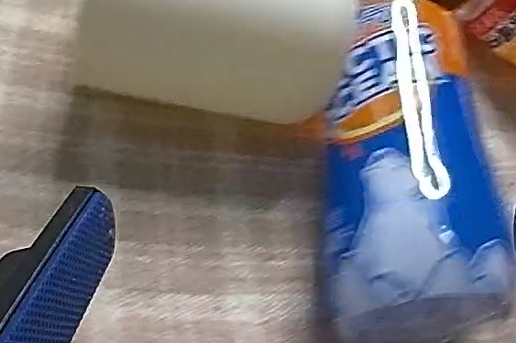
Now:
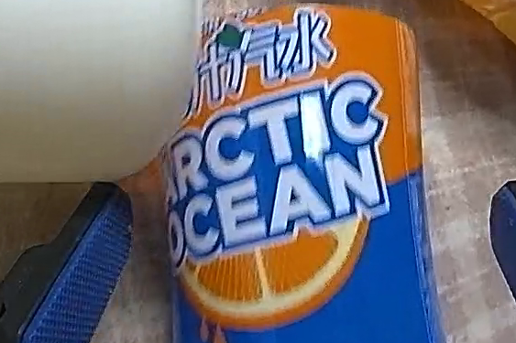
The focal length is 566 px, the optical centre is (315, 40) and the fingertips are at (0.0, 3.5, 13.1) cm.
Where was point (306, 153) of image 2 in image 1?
[398, 53]
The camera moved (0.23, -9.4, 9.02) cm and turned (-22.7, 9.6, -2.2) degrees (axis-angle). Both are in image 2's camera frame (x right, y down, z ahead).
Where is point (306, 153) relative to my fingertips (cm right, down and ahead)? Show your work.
In image 1: (398, 53)
Lens distortion: small
With the camera's turn undone = (398, 53) rotated by (22.7, -9.6, 2.2) degrees = (308, -179)
Parallax in y = -179 − 153 = -332 px
Pixels from centre = -179 − 40 = -219 px
Depth = (focal length × move down − pixels from centre × move ahead) / parallax = (566 × (-9.4) − (-219) × 9.02) / (-332) = (-5320.4 − (-1975.38)) / (-332) = -3345.02 / (-332) = 10.1 cm
Right of the camera = (x − centre x) × depth / focal length = (306 − 315) × 10.1 / 566 = -0.2 cm
Down from the camera = (y − centre y) × depth / focal length = (153 − 40) × 10.1 / 566 = 2.0 cm
From the fingertips = (right, down, depth) − fingertips = (-0.2, 2.0, 10.1) − (0.0, 3.5, 13.1) = (-0.2, -1.5, -3.0) cm
Would closing now pinch that exact spot? no
